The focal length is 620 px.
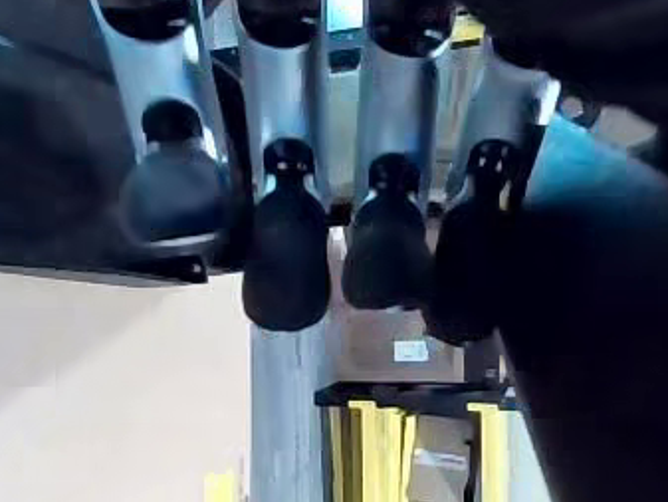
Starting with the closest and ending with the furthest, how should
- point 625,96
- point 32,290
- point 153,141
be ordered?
1. point 625,96
2. point 153,141
3. point 32,290

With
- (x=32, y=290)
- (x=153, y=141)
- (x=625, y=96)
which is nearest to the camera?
(x=625, y=96)

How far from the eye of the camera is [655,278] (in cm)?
8.0

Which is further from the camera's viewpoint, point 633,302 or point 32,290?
point 32,290

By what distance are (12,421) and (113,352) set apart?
0.067 m

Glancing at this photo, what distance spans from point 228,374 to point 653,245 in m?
0.369

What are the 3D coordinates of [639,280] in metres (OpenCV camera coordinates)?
(0.041, 0.004, 0.082)

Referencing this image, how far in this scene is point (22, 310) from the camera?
0.273 m

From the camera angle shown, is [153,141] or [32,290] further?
[32,290]

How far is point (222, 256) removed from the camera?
0.379ft

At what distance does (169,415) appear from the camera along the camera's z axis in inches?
14.19

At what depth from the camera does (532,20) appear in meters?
0.066

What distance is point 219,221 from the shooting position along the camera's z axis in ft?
0.352

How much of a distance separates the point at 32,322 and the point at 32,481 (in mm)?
70

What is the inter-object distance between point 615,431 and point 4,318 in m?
0.260

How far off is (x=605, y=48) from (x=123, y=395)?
311 mm

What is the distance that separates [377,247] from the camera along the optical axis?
10.1cm

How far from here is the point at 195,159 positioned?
105 mm

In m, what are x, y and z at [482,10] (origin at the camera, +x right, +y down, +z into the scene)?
(0.015, -0.024, 0.069)

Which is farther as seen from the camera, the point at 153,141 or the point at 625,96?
the point at 153,141

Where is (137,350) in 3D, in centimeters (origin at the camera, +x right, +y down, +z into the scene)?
(-10.7, 5.4, 33.8)

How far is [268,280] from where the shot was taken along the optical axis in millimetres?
103
